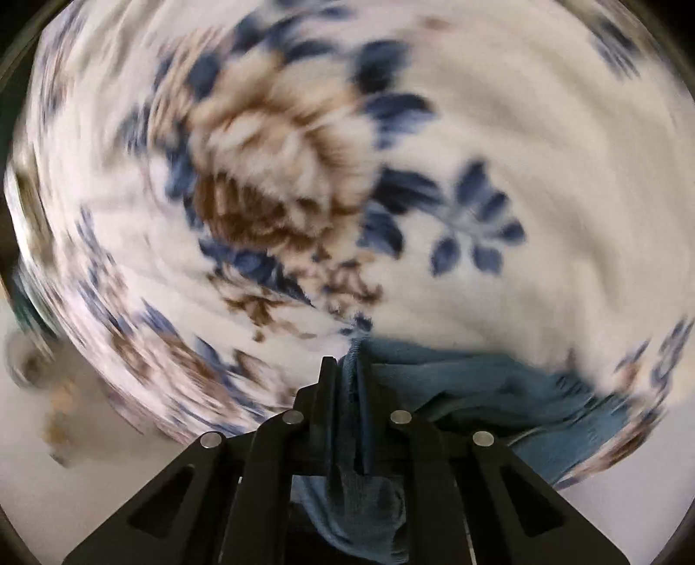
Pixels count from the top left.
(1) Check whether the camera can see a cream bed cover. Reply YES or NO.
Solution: YES
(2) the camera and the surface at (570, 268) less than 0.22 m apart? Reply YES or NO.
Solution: YES
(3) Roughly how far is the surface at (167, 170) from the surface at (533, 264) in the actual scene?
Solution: roughly 0.19 m
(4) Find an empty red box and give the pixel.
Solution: This image doesn't seem to have an empty red box in it.
